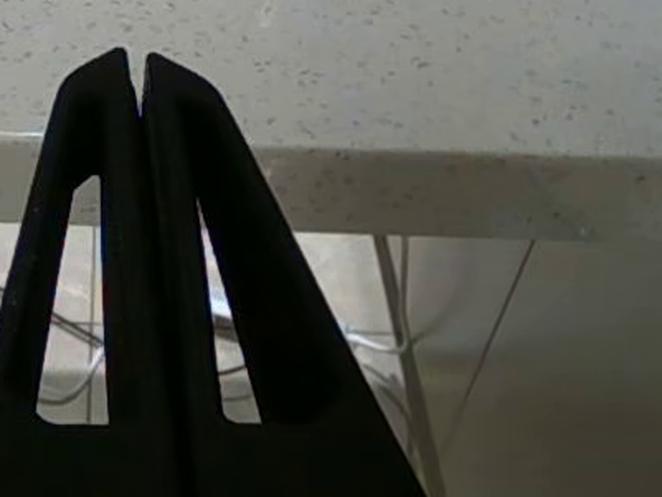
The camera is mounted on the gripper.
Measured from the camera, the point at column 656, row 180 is 38.6 cm away.
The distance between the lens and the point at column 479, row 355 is 106.2 cm.
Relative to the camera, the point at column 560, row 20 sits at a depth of 42.1 cm.
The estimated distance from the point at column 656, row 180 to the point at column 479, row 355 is 68.7 cm.
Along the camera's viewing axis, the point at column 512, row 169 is 37.3 cm out.
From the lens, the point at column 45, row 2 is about 38.1 cm away.
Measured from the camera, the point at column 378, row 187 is 36.7 cm away.
